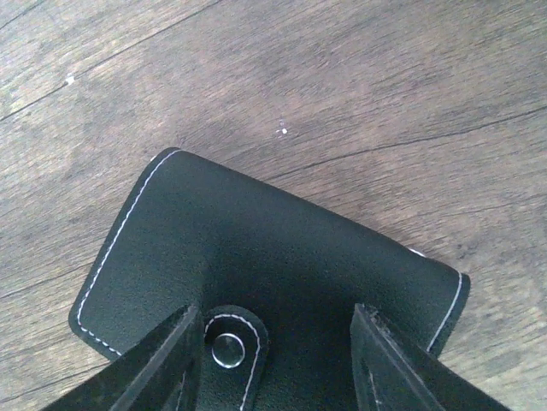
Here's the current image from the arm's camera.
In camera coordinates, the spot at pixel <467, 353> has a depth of 4.1 in.
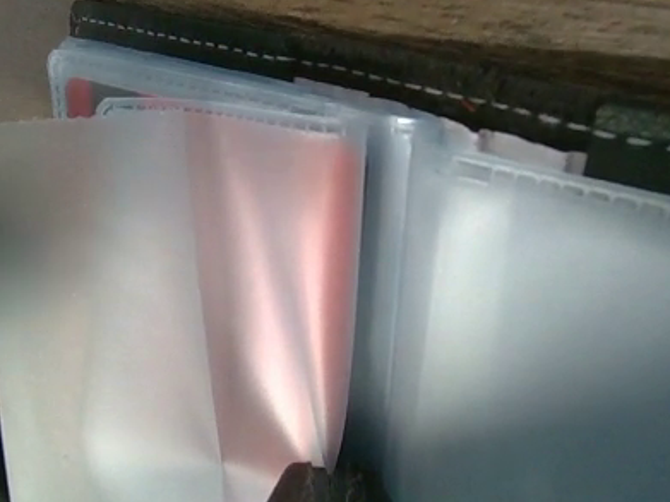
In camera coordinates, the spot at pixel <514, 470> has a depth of 3.0 in.
